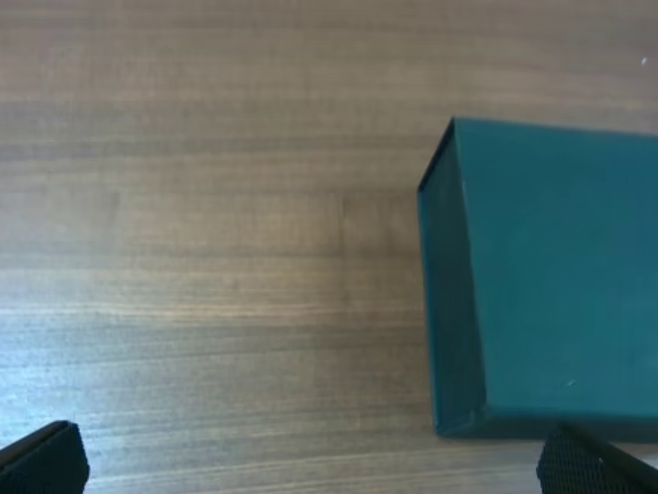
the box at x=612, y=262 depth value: 268 millimetres
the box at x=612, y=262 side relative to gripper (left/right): Right
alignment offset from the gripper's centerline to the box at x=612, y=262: Right 163 millimetres and down 41 millimetres
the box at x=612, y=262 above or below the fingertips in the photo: Above
